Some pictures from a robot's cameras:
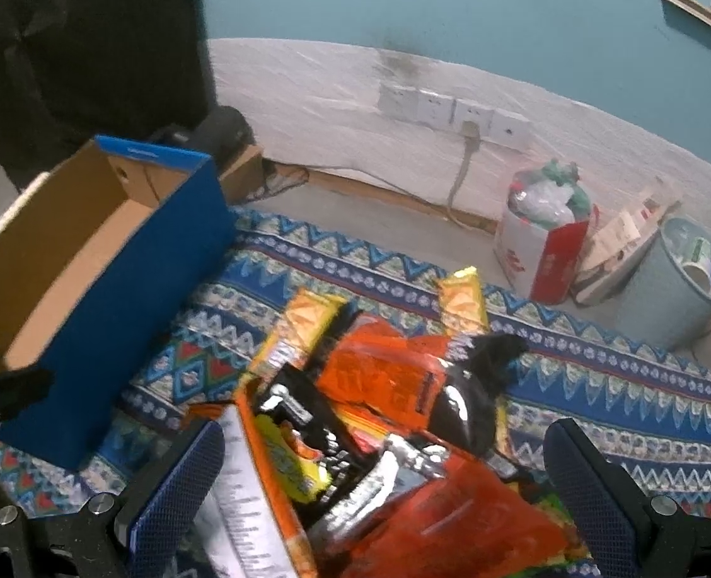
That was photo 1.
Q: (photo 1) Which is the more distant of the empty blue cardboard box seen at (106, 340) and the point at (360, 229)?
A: point at (360, 229)
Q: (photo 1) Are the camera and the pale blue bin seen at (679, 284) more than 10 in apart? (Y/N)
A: Y
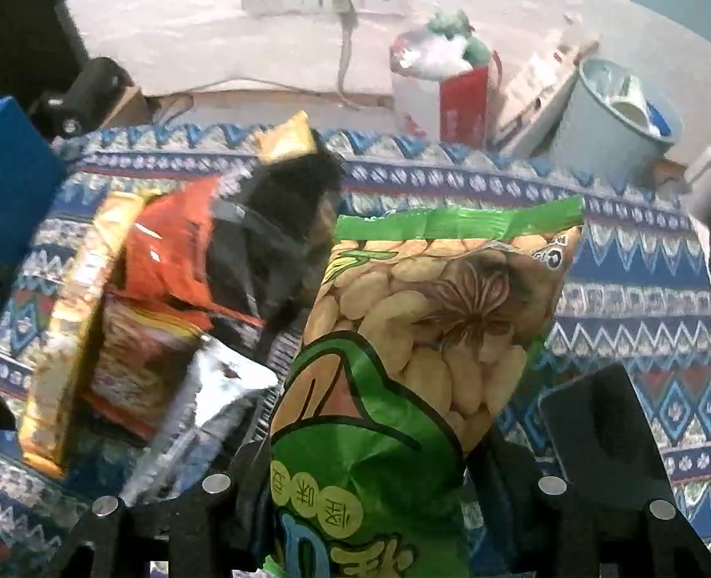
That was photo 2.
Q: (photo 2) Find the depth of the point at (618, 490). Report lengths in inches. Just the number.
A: 7
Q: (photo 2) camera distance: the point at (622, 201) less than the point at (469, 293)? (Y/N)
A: N
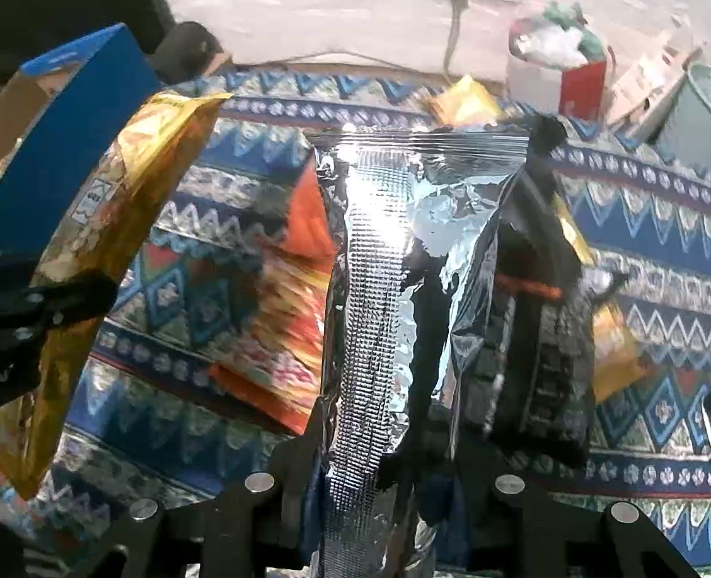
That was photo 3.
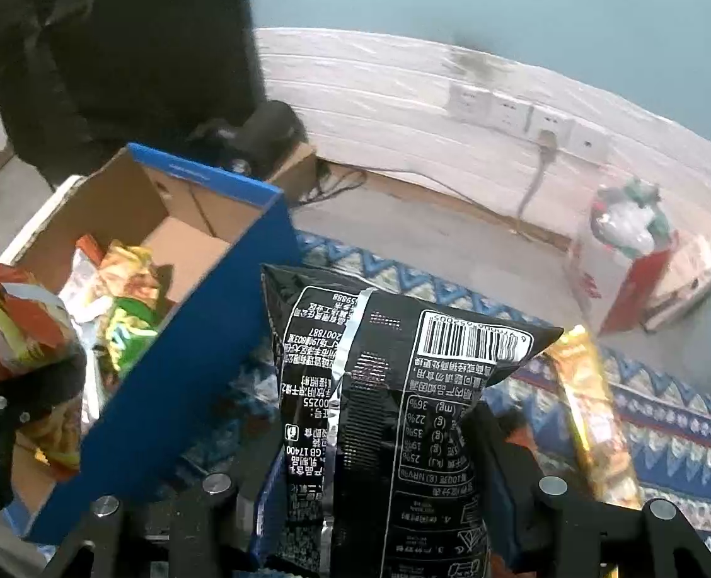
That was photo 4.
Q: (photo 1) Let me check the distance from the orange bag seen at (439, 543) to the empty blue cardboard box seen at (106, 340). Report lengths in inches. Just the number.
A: 12
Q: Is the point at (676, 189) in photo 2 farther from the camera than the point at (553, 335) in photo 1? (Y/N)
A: Y
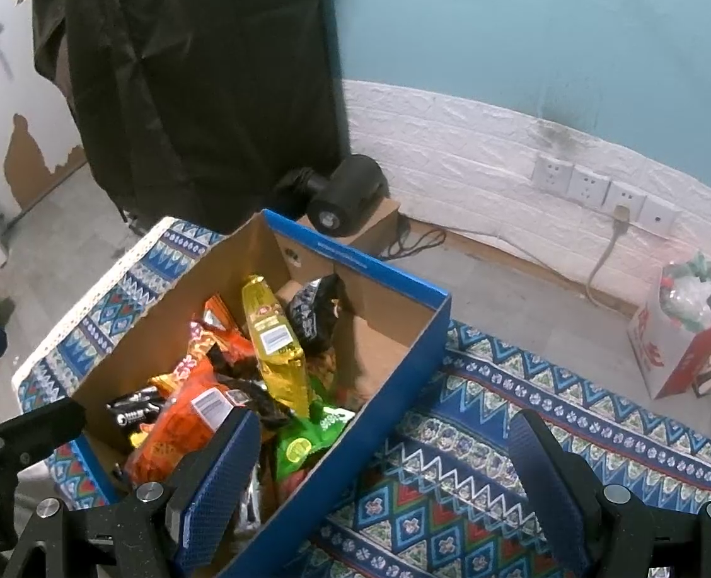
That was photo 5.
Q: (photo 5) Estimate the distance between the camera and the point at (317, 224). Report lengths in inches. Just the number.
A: 37
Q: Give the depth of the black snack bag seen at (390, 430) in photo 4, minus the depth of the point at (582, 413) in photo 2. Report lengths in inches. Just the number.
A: -5
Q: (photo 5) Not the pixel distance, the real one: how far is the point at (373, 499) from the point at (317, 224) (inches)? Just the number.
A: 29
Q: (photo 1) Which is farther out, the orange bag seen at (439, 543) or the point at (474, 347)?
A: point at (474, 347)
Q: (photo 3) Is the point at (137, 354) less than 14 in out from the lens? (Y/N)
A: Y
